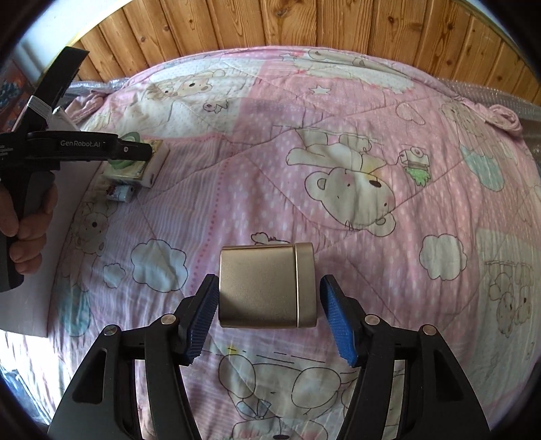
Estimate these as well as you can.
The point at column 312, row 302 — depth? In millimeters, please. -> roughly 98 millimeters
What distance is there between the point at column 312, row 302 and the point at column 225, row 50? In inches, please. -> roughly 16.6 inches
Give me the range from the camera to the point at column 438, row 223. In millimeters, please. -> roughly 147 millimeters
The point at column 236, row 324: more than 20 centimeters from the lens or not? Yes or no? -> no
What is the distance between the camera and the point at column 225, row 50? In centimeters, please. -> roughly 28.3 centimeters
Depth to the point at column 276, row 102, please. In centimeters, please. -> roughly 22.4 centimeters
